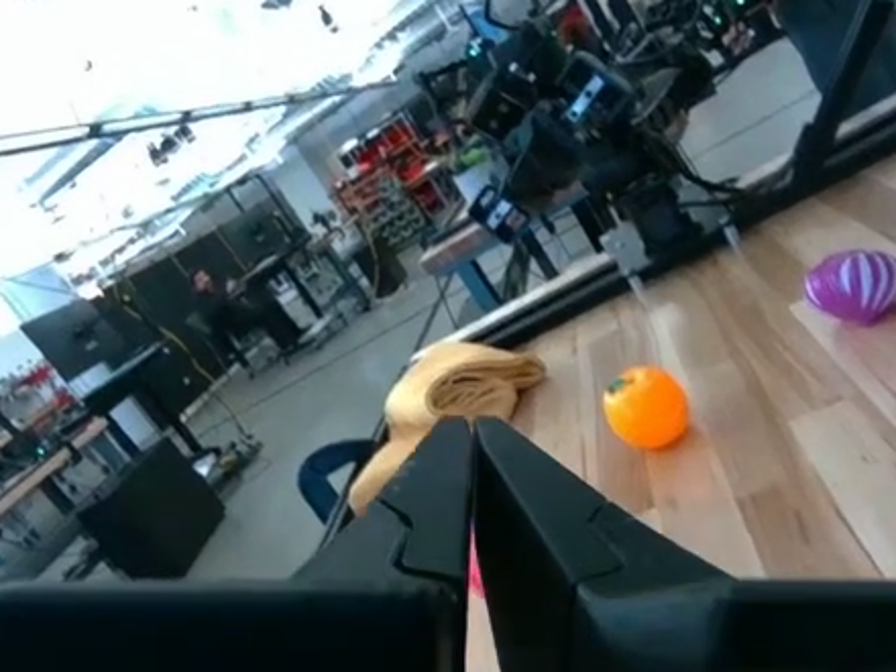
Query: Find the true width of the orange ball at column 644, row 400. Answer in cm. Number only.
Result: 5.2
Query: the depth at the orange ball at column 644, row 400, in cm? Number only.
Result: 42.3
